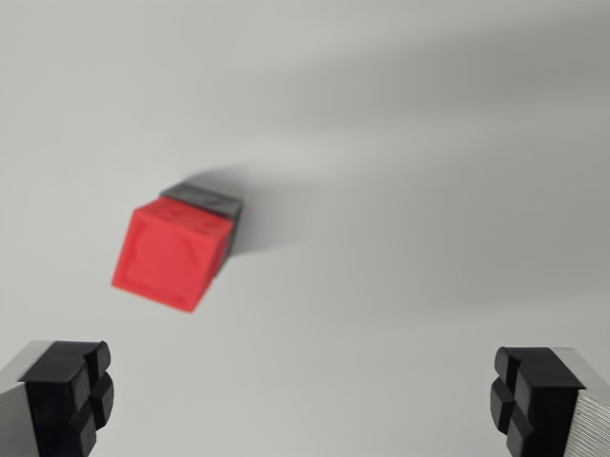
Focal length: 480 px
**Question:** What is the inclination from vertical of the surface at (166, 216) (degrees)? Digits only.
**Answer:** 3

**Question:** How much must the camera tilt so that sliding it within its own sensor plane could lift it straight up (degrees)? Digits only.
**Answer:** 77

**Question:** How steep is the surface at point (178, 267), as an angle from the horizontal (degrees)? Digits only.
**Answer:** 2

